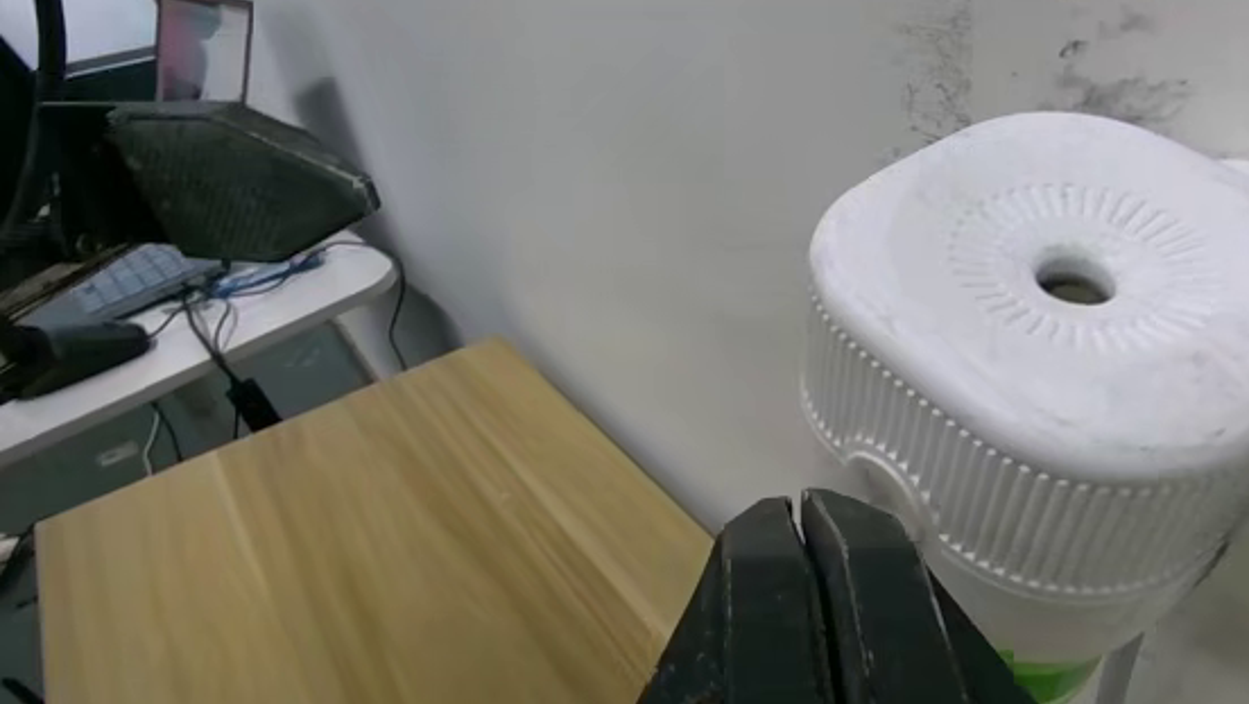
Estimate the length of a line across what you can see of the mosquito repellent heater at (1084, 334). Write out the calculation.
True span ≈ 6.0 cm
Edge pixels: (927, 147), (1241, 521)
Apparent span = sqrt((1241 - 927)^2 + (521 - 147)^2) = 488 px
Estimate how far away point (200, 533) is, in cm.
49.4
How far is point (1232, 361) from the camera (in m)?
0.09
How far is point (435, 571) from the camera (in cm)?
44.6
